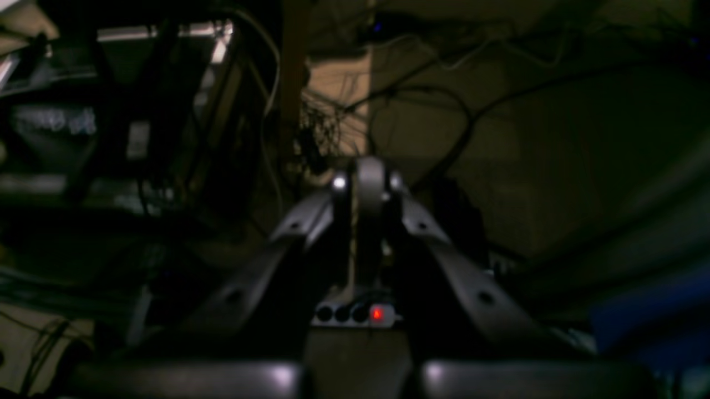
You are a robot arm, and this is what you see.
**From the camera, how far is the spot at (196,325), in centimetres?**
From the viewpoint of this photo, the spot at (196,325) is 5.4 centimetres away.

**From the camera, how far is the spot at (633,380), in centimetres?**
From the viewpoint of this photo, the spot at (633,380) is 3.9 centimetres away.

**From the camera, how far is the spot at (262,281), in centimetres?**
From the viewpoint of this photo, the spot at (262,281) is 6.6 centimetres away.

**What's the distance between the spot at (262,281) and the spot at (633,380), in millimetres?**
Between the spot at (262,281) and the spot at (633,380), the distance is 64 millimetres.

